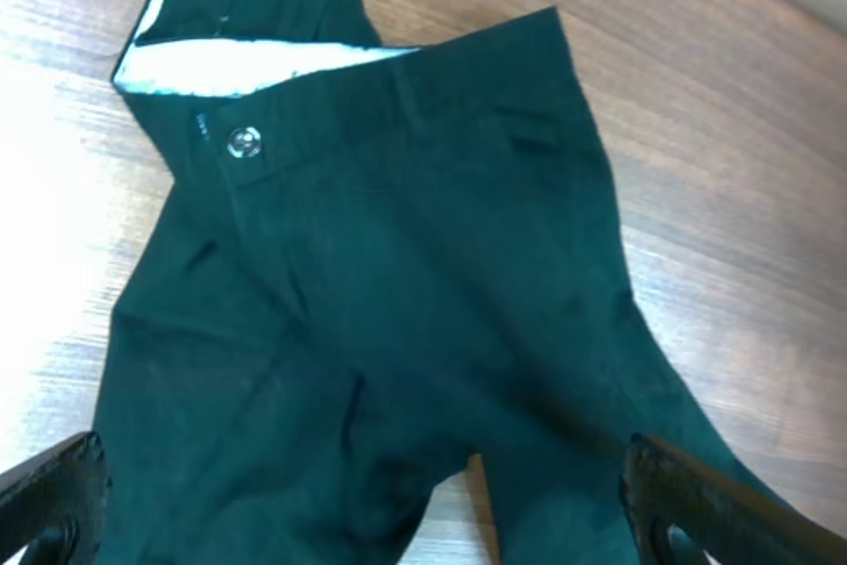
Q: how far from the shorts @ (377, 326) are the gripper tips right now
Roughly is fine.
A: 9 in
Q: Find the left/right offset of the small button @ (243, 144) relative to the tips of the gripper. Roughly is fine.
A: left 3 in
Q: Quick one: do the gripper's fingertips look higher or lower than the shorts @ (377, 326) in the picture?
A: lower
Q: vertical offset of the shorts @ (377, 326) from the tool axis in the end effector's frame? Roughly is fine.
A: down 4 in
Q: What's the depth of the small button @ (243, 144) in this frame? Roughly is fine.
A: 11 in
